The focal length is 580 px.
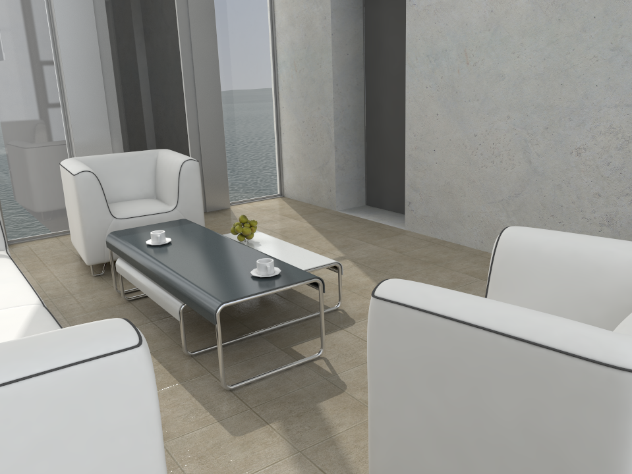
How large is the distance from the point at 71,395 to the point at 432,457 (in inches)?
34.4

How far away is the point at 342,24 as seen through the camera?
500 cm

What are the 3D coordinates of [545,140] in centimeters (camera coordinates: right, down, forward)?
(137, -58, 351)

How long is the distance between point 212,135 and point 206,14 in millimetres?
1047

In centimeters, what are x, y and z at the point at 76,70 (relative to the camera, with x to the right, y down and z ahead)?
(-189, -132, 460)

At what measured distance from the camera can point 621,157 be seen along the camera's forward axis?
3.15 metres

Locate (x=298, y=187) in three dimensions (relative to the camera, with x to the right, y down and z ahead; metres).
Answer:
(-0.18, -0.49, 5.82)

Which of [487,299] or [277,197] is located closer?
[487,299]

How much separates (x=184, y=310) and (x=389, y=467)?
188 centimetres

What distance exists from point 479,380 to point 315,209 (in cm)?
420

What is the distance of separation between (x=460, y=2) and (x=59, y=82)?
3.12m

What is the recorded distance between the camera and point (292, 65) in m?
5.51

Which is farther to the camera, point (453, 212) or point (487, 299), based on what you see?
point (453, 212)

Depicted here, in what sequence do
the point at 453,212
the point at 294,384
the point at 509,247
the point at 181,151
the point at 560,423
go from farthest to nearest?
the point at 181,151
the point at 453,212
the point at 294,384
the point at 509,247
the point at 560,423

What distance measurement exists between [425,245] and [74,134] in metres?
2.91

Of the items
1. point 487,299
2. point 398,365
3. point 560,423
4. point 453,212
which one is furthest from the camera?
point 453,212

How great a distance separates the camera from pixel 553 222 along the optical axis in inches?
140

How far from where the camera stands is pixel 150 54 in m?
4.95

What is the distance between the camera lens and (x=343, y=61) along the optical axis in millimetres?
5086

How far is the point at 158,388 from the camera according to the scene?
2.42m

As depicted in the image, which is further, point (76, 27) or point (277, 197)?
point (277, 197)

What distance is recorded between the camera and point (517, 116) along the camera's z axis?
11.9 feet

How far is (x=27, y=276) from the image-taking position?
387 centimetres
